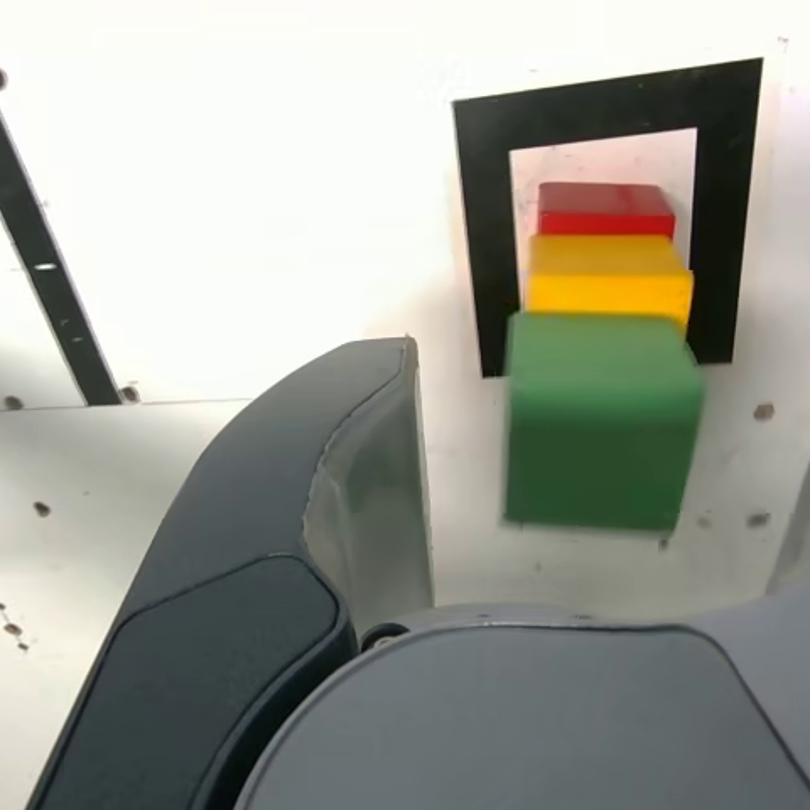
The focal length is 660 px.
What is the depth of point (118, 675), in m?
0.065
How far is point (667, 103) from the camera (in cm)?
21.3
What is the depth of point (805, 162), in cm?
21.5
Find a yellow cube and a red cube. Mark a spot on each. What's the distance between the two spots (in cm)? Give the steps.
Yellow cube: at (581, 274), depth ≈ 17.5 cm
Red cube: at (604, 210), depth ≈ 20.6 cm
Difference across the image ≈ 3.1 cm
Depth difference = 20.6 − 17.5 = 3.1 cm
Straight-line distance = √(difference across the image² + depth difference²) = √(3.1² + 3.1²) = 4.4 cm
